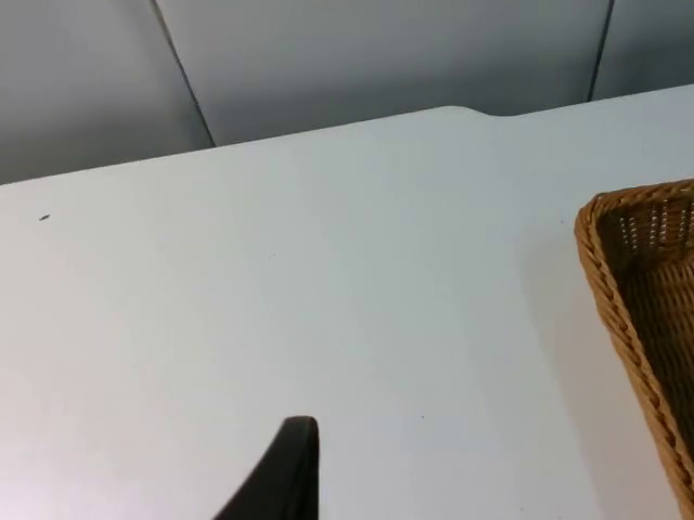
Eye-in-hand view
> For this image, is the point at column 267, row 345 less than 20 centimetres away from the camera?
(A) Yes
(B) No
(B)
> For this image, is the point at column 608, row 402 less than 100 centimetres away from the camera?
(A) No
(B) Yes
(B)
> For this image, is the point at column 594, row 187 less than 26 centimetres away from the camera?
(A) Yes
(B) No
(B)
